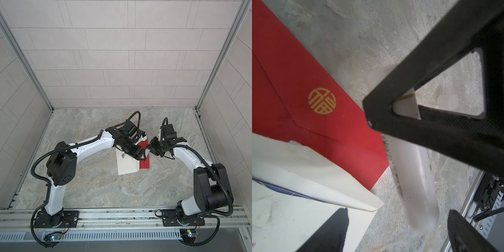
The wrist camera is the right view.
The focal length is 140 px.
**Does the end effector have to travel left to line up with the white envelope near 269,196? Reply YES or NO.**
YES

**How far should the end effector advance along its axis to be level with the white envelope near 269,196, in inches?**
1.4 inches

